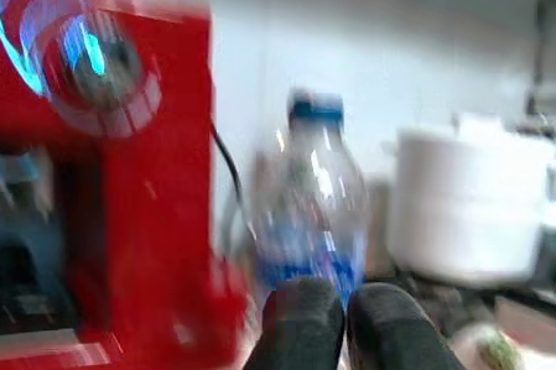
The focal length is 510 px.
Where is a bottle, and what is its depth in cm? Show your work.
Location: (311, 213)
Edge pixels: (258, 199), (367, 199)
Span in pixels = 367 - 258 = 109 px
Actual span: about 5.8 cm
Distance = focal length * actual span / span in pixels = 510 * 5.8 / 109 = 27.1 cm
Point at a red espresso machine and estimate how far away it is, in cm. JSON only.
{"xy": [79, 68], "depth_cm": 30.8}
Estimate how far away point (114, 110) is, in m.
0.327
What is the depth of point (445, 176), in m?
0.545
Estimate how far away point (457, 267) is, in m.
0.565
